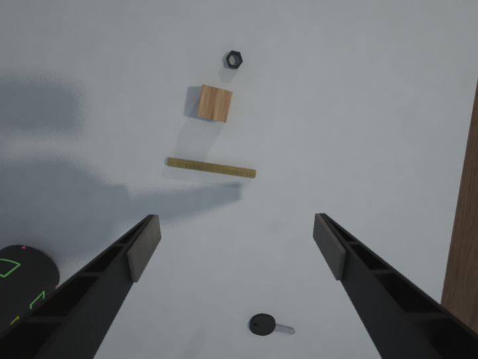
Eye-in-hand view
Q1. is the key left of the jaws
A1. no

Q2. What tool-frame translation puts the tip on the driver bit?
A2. left 19 mm; up 14 mm; forward 59 mm

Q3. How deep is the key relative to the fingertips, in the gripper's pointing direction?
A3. 63 mm

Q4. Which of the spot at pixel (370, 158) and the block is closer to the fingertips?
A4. the block

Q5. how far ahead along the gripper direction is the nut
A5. 61 mm

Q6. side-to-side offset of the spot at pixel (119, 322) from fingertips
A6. left 113 mm

